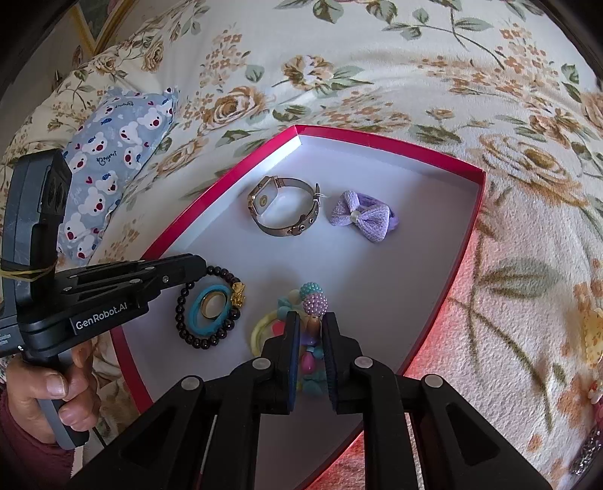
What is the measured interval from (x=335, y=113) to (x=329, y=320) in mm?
311

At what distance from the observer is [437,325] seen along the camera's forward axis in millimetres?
110

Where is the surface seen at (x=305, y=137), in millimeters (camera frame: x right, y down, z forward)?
(-1, -140, 243)

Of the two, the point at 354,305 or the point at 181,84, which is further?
the point at 181,84

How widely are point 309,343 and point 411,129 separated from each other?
246 millimetres

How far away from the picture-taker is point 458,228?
0.136 metres

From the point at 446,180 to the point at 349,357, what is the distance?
16.2cm

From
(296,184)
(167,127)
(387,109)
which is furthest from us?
(167,127)

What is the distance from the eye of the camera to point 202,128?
0.427 meters

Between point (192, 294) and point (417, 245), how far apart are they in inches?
6.60

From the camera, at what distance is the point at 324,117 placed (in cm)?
29.8

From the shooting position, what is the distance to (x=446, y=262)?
0.128 metres

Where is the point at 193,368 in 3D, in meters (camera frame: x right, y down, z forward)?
(-0.076, 0.074, 0.131)

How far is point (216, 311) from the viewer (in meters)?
0.150

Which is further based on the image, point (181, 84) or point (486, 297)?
point (181, 84)

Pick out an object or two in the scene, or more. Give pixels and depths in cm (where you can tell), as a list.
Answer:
- blue bear-print pillow [109,151]
- purple bow [363,219]: 15.2 cm
- teal hoop [210,304]
- black bead bracelet [206,341]
- watch [282,211]: 18.9 cm
- colourful bead bracelet [315,302]

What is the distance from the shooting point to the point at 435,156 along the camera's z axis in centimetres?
15.7

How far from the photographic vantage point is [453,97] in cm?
22.8
